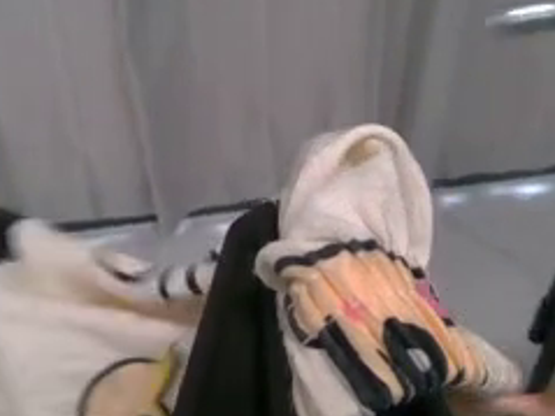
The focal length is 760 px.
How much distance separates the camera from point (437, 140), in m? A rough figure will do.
1.66m

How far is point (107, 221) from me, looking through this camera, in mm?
1685mm

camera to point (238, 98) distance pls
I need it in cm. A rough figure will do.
157cm

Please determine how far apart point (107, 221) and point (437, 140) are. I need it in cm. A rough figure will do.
75cm

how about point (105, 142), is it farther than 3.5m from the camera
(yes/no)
no

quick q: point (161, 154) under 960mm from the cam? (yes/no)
no

